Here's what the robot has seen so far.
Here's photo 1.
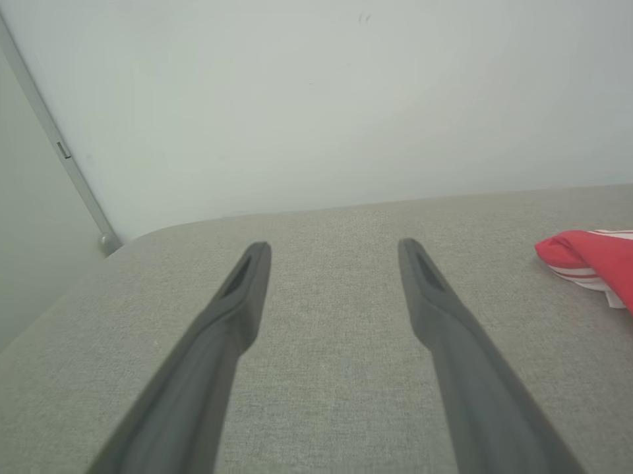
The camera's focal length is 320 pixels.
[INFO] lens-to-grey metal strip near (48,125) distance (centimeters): 69.4
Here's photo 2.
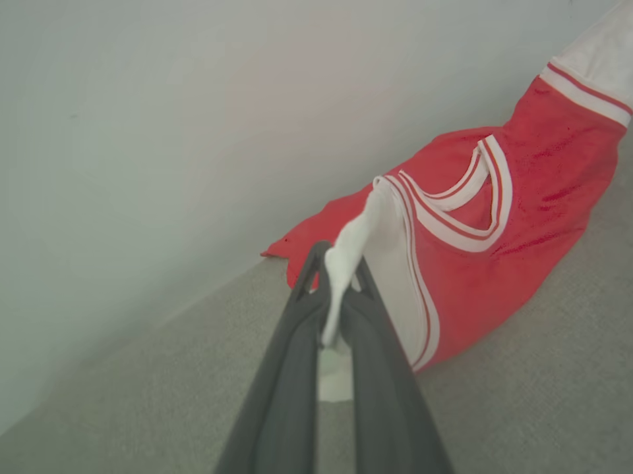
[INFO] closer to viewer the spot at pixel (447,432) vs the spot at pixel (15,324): spot at pixel (447,432)
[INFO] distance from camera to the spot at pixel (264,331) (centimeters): 28.7
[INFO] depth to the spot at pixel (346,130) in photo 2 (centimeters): 48.0
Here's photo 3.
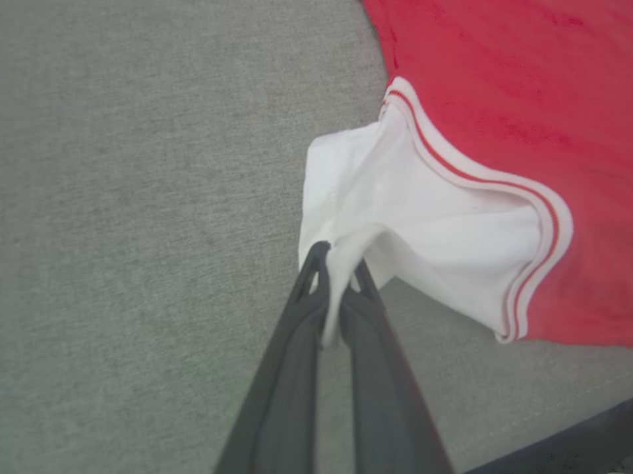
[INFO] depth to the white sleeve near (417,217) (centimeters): 15.3
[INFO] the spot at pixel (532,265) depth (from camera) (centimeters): 14.3
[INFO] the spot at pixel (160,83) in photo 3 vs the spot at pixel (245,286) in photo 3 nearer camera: spot at pixel (245,286) in photo 3
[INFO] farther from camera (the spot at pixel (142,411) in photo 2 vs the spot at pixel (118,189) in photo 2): spot at pixel (118,189) in photo 2
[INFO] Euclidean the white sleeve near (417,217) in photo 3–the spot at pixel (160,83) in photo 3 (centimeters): 15.1
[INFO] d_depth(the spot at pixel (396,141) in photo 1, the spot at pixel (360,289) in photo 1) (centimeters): 30.9
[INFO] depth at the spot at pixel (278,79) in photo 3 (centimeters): 17.2
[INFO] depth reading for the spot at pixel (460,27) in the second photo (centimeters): 44.1
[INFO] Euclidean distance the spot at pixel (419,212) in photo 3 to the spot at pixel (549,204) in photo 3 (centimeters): 6.6
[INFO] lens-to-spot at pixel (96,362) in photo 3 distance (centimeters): 13.9
